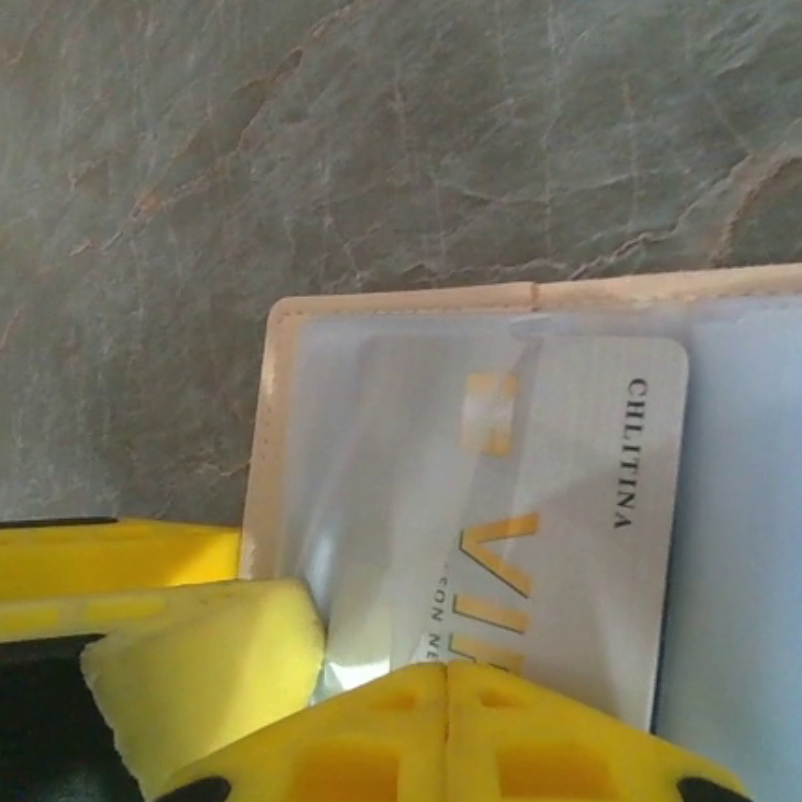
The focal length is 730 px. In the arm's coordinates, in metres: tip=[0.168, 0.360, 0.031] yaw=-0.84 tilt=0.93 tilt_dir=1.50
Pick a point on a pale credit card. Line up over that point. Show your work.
Pale credit card: pixel (592, 523)
Where the gripper would land: (529, 681)
Offset right in the picture ~ 0.017 m
Offset up in the picture ~ 0.022 m
Picture right, in the arm's axes = (cos(yaw), sin(yaw)) = (cos(-0.84), sin(-0.84)) = (0.667, -0.745)
Picture up, in the arm's axes = (-sin(yaw), cos(yaw)) = (0.745, 0.667)
Move = offset right * picture right + offset up * picture up = 0.017 * (0.667, -0.745) + 0.022 * (0.745, 0.667) = (0.028, 0.002) m
Target = tip + move = (0.168, 0.360) + (0.028, 0.002) = (0.196, 0.362) m
Distance to move = sqrt(0.028**2 + 0.002**2) = 0.028 m
Lined up before moving (within 0.02 m)? 0.028 >= 0.02, so no
